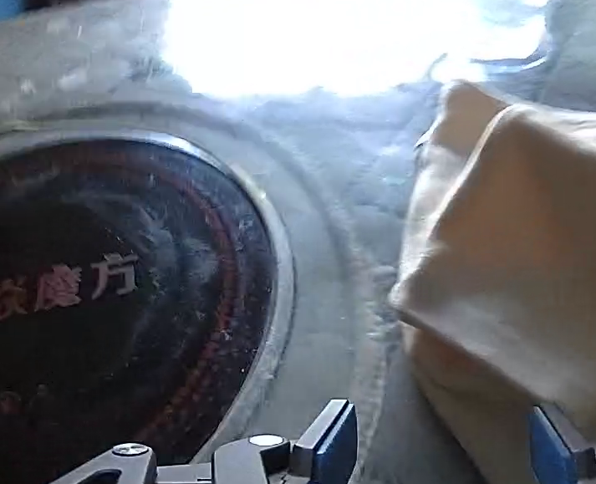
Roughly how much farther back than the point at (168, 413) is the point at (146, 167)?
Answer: 10.5 cm
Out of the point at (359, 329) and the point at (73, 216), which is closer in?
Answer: the point at (359, 329)
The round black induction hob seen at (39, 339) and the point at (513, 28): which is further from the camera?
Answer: the point at (513, 28)
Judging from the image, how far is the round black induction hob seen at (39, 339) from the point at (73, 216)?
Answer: 7.2 cm
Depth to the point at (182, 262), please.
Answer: 25.1 cm
